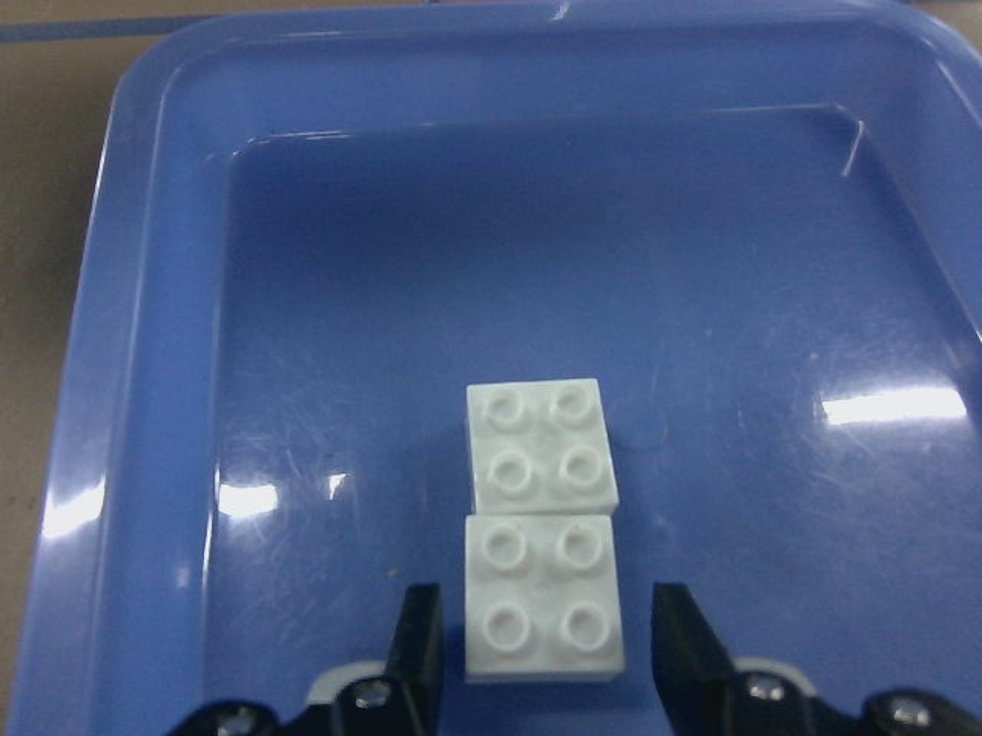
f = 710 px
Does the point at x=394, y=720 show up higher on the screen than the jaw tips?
no
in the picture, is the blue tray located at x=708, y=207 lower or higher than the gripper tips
higher
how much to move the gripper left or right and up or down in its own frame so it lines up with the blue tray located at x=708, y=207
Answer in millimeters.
56 to the right, then 104 up
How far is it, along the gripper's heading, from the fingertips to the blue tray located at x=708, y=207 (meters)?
0.078
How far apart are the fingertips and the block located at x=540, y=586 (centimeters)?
1.8
